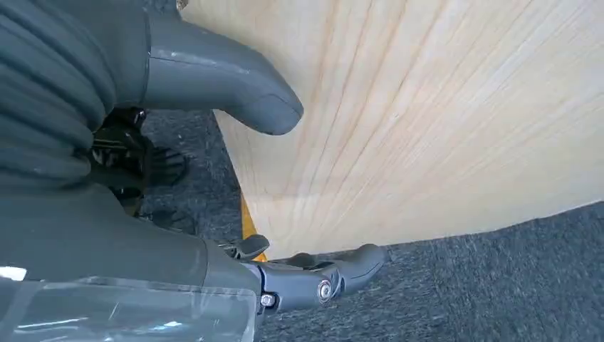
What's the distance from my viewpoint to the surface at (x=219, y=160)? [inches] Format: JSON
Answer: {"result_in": 28.3}
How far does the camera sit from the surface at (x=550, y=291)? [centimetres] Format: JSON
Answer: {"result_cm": 75.6}
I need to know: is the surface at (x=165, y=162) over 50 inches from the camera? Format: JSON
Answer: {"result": false}
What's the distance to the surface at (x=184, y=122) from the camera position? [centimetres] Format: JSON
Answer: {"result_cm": 73.9}
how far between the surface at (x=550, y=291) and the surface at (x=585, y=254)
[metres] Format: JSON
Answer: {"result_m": 0.148}
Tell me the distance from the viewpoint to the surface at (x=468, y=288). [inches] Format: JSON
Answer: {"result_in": 29.2}
